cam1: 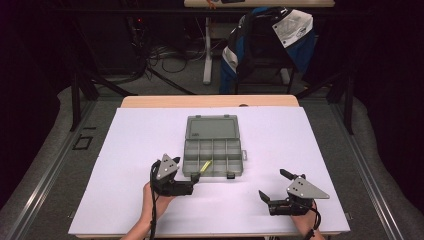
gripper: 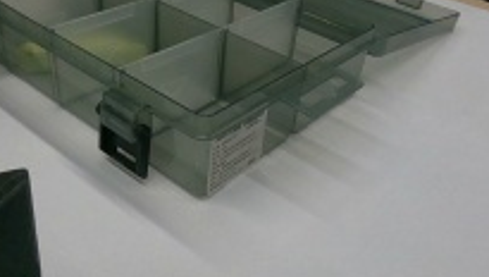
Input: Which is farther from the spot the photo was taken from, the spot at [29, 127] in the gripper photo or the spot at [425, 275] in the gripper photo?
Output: the spot at [29, 127] in the gripper photo
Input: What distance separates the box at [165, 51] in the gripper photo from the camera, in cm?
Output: about 22.2 centimeters
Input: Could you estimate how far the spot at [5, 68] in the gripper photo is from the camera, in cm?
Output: about 27.7 centimeters
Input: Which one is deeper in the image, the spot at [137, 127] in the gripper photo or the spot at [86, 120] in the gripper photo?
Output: the spot at [86, 120] in the gripper photo
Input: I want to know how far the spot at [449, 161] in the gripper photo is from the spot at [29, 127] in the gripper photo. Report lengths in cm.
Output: about 19.6 centimeters
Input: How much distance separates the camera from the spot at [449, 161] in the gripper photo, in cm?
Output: about 24.6 centimeters
